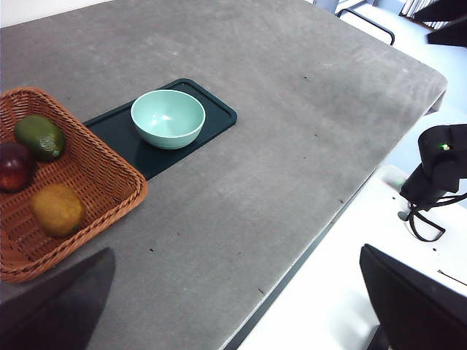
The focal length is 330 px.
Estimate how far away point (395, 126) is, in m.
0.726
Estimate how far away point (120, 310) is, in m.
0.398
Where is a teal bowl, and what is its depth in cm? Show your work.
Location: (169, 117)
Edges: (133, 119), (204, 119)
Span in pixels = 204 - 133 = 71 px
Physical span ≈ 11.8 cm
Distance from the camera = focal length · physical span / span in pixels = 330 · 11.8 / 71 = 54.8 cm
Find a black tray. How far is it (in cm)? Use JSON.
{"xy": [114, 127], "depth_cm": 58.4}
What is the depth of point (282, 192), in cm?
55.4
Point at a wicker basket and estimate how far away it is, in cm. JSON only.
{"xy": [109, 186], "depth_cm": 48.0}
